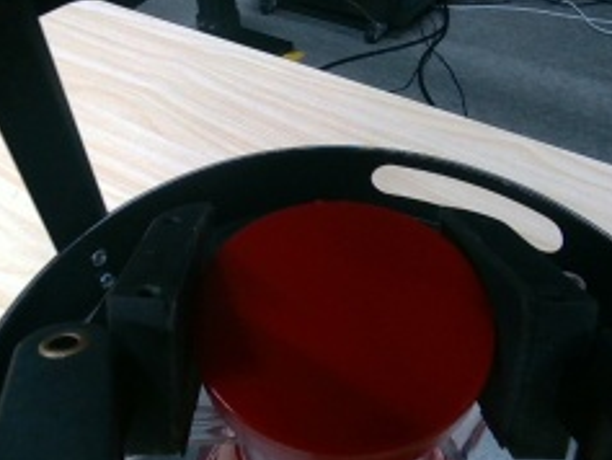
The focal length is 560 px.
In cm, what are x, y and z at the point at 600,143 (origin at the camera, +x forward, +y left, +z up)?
(134.4, -68.9, 20.4)

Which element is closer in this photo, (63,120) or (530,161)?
(63,120)

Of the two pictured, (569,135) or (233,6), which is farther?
(233,6)

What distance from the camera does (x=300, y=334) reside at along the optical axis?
0.078 meters

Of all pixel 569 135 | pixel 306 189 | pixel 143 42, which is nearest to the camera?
pixel 306 189

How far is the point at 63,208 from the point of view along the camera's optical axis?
0.709 feet

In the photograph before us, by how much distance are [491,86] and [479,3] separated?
503 mm

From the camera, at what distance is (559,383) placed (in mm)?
76

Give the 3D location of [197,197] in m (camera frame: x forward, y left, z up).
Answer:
(0.263, 0.051, 0.015)

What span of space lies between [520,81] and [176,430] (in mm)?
1640

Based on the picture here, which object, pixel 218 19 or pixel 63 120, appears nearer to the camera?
pixel 63 120

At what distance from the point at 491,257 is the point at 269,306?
0.110 feet

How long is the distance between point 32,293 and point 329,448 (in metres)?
0.182

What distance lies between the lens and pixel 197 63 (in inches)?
16.17

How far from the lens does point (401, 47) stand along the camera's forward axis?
5.530ft

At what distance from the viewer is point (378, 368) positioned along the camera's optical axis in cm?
7.5

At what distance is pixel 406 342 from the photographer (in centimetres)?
7.7

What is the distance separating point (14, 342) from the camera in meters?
0.204

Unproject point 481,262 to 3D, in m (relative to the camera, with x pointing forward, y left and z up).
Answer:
(0.086, -0.026, -0.005)

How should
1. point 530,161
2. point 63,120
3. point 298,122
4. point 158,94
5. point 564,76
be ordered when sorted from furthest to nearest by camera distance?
point 564,76 → point 158,94 → point 298,122 → point 530,161 → point 63,120

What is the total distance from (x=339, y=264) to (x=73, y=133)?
0.511ft

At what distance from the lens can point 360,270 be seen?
8.6 centimetres

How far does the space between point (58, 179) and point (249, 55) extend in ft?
0.797
